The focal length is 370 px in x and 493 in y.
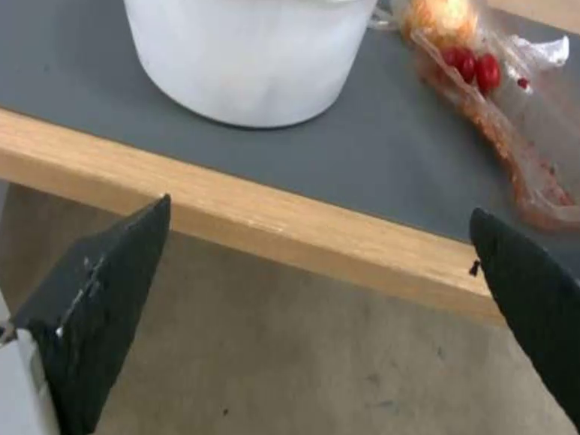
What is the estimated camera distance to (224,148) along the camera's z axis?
0.260m

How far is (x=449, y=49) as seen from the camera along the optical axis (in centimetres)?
36.7

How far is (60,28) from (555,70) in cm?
52.0

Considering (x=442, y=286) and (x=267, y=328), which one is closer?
(x=442, y=286)

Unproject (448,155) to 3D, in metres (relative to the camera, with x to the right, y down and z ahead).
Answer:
(0.133, -0.039, 0.305)

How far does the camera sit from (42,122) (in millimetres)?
243

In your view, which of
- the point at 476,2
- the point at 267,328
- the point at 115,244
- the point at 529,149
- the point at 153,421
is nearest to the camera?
the point at 115,244

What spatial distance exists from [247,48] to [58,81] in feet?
0.486

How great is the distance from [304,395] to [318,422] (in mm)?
61

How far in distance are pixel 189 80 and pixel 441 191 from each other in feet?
0.642

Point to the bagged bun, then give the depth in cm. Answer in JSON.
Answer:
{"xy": [441, 7], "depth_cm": 37.5}

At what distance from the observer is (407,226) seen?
0.253 m

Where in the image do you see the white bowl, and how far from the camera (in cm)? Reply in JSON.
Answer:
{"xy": [254, 27], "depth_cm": 21.5}

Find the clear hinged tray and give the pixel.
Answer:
(531,154)

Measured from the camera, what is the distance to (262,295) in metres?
1.075

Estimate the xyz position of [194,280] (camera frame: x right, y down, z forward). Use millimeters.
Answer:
(-278, 137, 1065)

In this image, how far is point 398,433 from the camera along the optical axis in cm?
92.3

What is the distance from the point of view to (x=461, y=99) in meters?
0.332

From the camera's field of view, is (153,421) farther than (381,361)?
No

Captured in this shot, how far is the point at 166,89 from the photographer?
0.268 meters
